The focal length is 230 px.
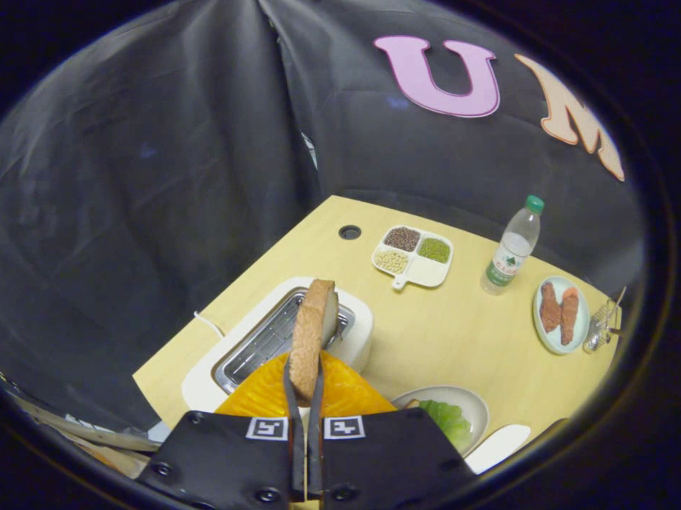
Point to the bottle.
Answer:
[512,249]

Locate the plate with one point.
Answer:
(476, 405)

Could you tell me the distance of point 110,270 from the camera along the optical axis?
0.398m

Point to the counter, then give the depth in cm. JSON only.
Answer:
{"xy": [450, 327], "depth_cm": 35.6}

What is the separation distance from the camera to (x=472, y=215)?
1.909ft

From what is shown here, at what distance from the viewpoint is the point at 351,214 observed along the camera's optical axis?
626 mm

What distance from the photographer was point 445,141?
1.542ft

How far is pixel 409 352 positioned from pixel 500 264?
228 mm

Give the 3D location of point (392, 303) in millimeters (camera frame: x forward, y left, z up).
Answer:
(405, -95, -98)

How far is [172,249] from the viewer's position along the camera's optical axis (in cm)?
53.9

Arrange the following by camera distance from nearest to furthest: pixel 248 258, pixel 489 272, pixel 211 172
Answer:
pixel 489 272, pixel 211 172, pixel 248 258

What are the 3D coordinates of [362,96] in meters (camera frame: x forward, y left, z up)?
(0.465, -0.077, 0.465)

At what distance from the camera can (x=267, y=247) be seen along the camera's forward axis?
31.15 inches

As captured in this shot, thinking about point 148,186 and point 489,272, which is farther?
point 148,186

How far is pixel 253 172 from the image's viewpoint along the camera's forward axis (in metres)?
0.633

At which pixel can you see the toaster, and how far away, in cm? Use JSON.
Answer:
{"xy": [273, 338], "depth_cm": 22.4}

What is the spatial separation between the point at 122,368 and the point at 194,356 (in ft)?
1.868

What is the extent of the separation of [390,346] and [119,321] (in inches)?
29.71

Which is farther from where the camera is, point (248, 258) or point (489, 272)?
point (248, 258)

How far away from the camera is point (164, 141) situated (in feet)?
1.307

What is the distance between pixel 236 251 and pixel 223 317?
1.132ft
